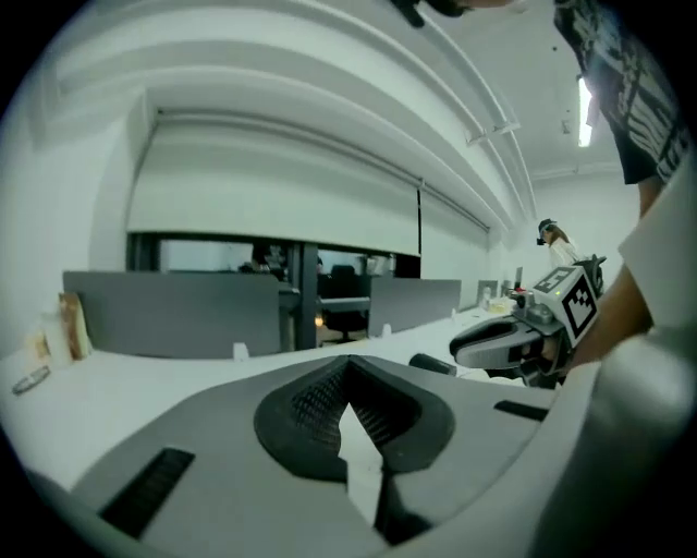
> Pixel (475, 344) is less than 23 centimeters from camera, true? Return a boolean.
true
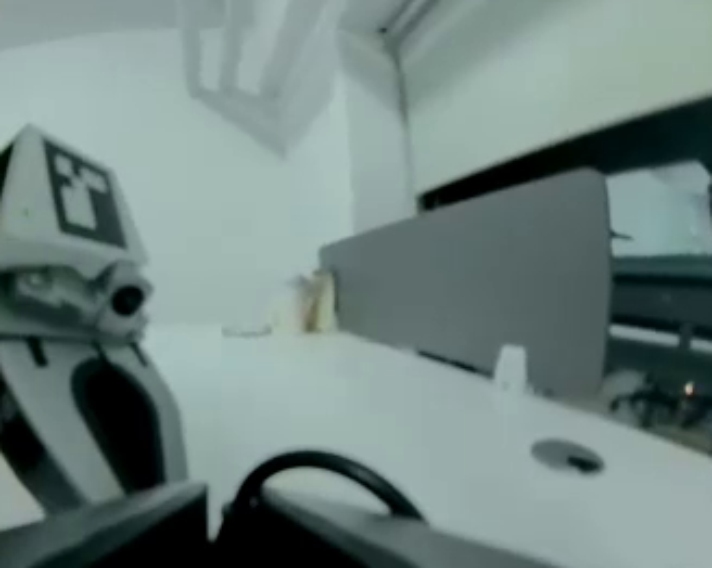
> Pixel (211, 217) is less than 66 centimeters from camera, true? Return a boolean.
false
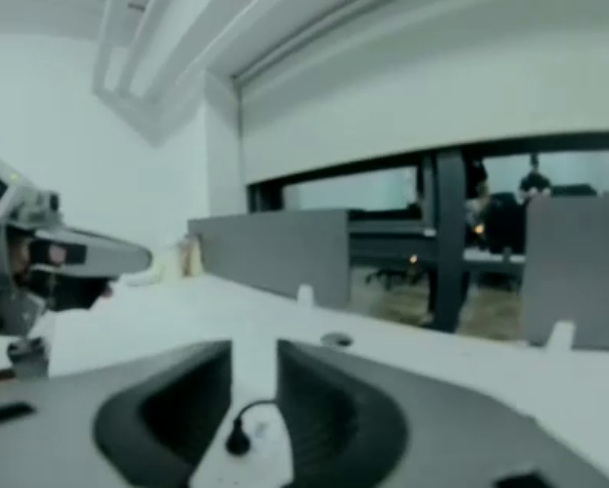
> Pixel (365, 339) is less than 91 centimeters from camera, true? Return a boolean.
true
